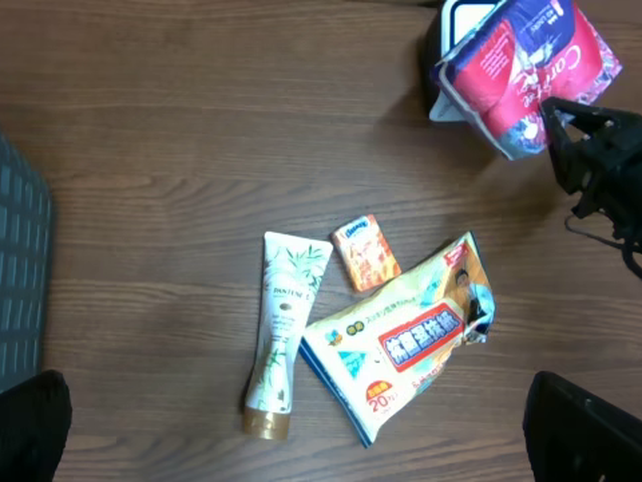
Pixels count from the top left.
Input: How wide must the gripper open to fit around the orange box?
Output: Somewhere near 5.3 centimetres.
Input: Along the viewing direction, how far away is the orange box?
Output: I'd estimate 48.3 centimetres.
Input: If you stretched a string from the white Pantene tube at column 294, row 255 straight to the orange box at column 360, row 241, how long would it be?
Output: Close to 7.4 centimetres.
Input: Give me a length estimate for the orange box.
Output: close to 7.7 centimetres
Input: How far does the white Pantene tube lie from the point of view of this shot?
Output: Somewhere near 48.1 centimetres.
